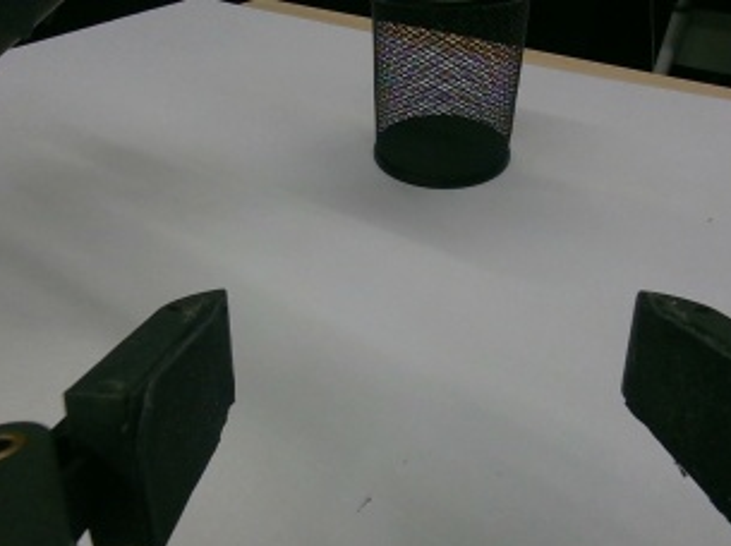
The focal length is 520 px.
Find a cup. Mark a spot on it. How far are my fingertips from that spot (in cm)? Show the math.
Where the fingertips would meet: pixel (423, 316), depth ≈ 11.2 cm
Cup: pixel (444, 89), depth ≈ 25.5 cm
Ahead = object depth - fingertip depth = 25.5 - 11.2 = 14.3 cm
Right of the fingertips ≈ 2.2 cm
Down from the fingertips ≈ -10.3 cm
Distance = √(ahead² + right² + down²) = √(14.3² + 2.2² + (-10.3)²) = 17.8 cm
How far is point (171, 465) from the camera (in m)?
0.070
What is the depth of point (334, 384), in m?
0.197
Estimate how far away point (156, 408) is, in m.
0.066
